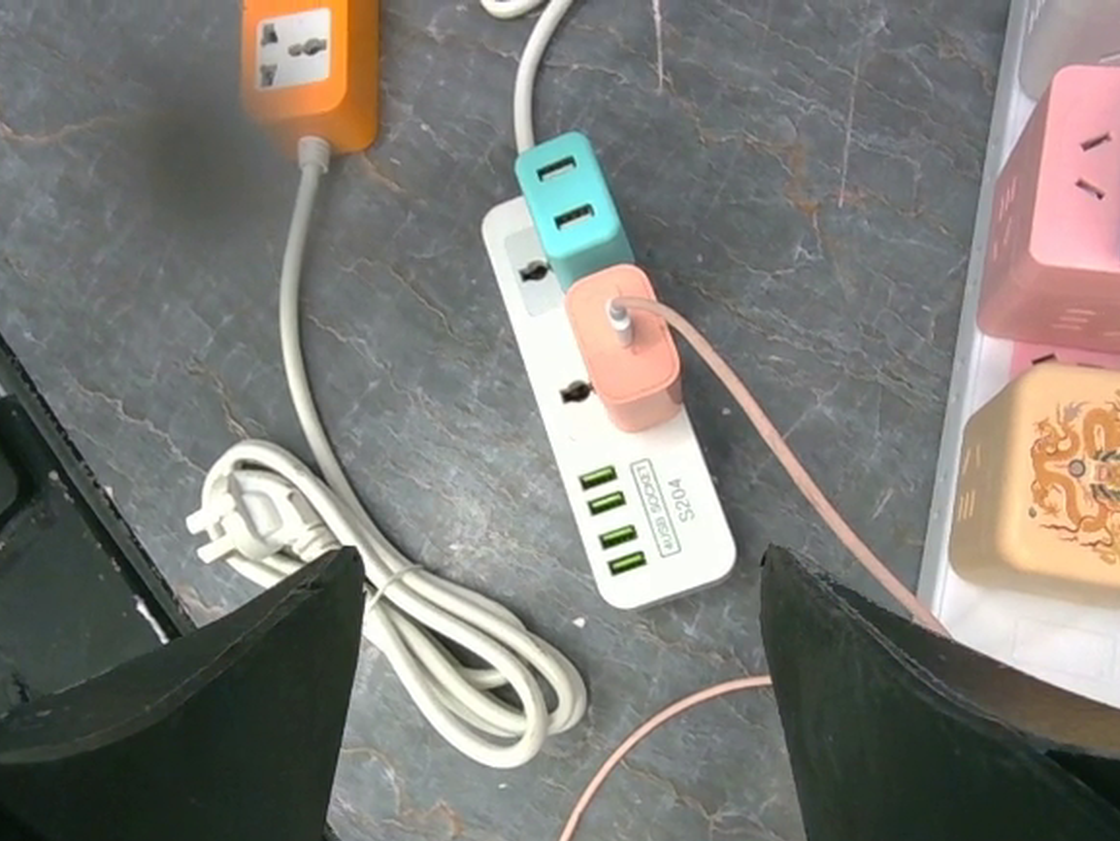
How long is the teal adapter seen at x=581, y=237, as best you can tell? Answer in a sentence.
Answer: The true length of the teal adapter seen at x=581, y=237, not its pixel size, is 4.4 cm.
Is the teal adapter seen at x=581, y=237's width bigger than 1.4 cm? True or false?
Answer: true
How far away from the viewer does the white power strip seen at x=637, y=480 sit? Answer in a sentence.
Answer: From the lens, the white power strip seen at x=637, y=480 is about 28.9 cm away.
